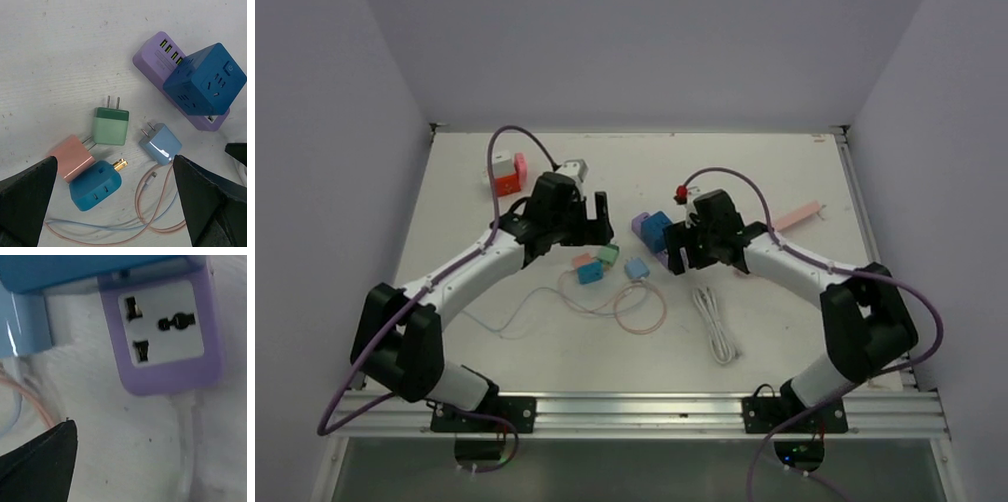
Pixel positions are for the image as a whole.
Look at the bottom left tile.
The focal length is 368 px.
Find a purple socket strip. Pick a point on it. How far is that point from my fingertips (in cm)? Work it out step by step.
Where the fingertips would meet: at (164, 430), depth ≈ 14.9 cm
Purple socket strip: at (165, 339), depth ≈ 16.2 cm
Forward = object depth - fingertip depth = 16.2 - 14.9 = 1.3 cm
Right of the fingertips ≈ 0.0 cm
Down from the fingertips ≈ -3.9 cm
Straight-line distance = √(forward² + right² + down²) = √(1.3² + 0.0² + (-3.9)²) = 4.1 cm
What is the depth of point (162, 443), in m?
0.208
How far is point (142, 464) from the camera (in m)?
0.214
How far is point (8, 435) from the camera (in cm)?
22.4
